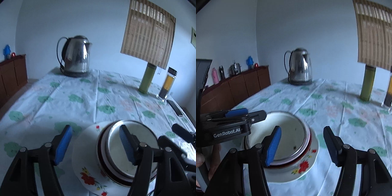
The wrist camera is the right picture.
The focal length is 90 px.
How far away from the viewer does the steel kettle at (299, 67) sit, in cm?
It's 57.7 centimeters away.

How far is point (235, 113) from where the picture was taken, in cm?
The camera is 17.2 centimeters from point (235, 113).

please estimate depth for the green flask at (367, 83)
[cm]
Looks like 34.2 centimeters.

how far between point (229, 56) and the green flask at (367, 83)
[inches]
It's about 99.9 inches.

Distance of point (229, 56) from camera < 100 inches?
yes

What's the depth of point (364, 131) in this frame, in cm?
21.5 centimeters.

